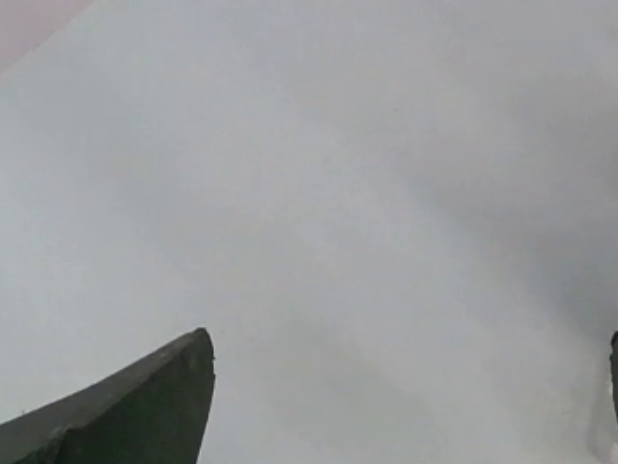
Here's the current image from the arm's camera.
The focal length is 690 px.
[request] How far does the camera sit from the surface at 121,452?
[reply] around 10 cm
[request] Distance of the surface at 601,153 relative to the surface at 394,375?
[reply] around 19 cm
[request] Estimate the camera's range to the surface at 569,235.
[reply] around 40 cm
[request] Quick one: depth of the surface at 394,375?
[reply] around 39 cm
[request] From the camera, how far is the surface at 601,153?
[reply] around 42 cm
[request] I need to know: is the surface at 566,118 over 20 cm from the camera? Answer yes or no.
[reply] yes
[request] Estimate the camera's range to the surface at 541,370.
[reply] around 38 cm
